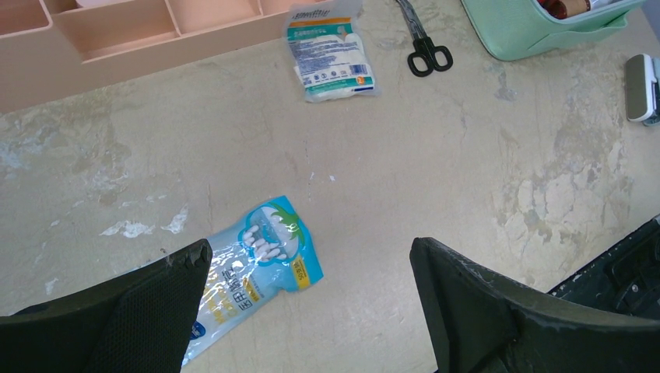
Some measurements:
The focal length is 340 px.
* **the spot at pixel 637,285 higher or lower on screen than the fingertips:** lower
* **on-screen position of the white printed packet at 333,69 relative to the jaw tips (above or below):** above
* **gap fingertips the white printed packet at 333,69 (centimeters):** 26.3
